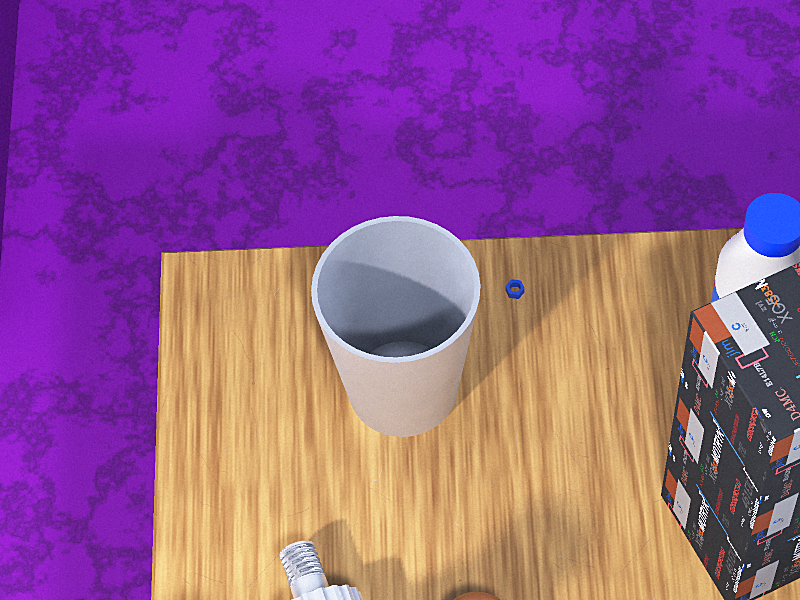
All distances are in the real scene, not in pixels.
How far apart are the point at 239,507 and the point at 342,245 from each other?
6.27 inches

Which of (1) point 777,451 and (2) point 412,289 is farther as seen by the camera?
(2) point 412,289

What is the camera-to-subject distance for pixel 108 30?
2.50 m

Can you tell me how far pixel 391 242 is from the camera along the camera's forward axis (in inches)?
46.02

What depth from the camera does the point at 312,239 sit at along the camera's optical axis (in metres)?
2.35

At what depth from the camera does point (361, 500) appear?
1.20m

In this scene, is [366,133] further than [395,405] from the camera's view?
Yes

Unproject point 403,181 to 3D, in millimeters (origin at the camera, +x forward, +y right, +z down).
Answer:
(2386, 4, -128)

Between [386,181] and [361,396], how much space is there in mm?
1224

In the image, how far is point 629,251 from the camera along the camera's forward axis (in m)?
1.27

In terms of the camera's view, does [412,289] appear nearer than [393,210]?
Yes

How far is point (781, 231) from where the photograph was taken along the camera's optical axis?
109.0 centimetres

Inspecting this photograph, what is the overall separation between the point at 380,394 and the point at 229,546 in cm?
12.0

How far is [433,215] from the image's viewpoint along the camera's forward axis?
236.3 centimetres

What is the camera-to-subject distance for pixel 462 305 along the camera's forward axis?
117.2 centimetres

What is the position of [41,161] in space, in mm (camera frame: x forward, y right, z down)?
(2415, -393, -152)

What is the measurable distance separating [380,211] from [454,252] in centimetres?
121.8
